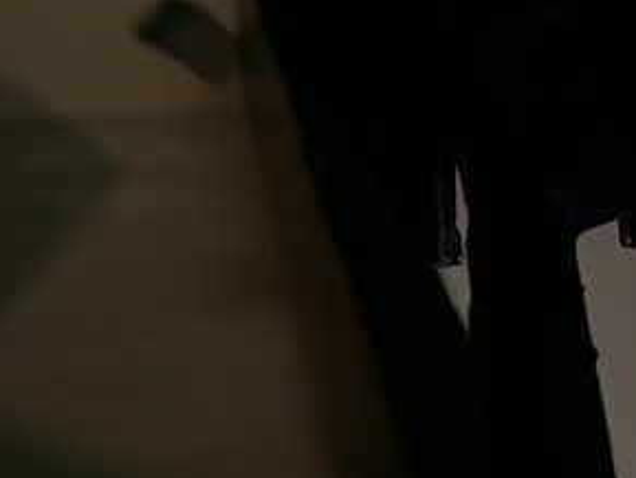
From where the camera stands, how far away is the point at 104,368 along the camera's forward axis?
0.835m

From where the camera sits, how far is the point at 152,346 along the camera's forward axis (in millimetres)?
828

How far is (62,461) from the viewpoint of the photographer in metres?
0.865

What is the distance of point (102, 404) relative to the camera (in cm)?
84.6

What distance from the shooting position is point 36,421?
84.9 centimetres

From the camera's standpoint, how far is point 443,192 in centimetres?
7.9

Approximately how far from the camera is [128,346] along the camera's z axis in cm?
82.8

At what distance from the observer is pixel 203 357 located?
834 millimetres

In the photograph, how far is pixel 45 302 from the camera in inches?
32.16
